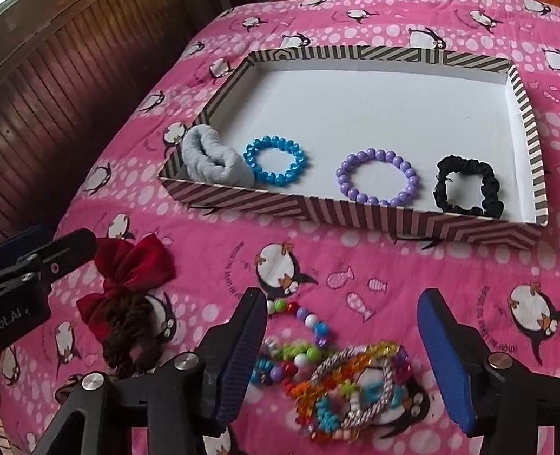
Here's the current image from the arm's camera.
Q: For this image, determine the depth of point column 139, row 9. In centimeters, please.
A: 53.0 cm.
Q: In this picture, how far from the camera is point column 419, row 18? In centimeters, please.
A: 37.5 cm.
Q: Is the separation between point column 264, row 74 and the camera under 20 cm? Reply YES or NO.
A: NO.
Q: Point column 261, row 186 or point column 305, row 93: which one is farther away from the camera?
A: Point column 305, row 93.
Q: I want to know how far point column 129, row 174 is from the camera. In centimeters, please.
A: 37.3 cm.
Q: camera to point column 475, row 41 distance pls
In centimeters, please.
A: 33.4 cm.
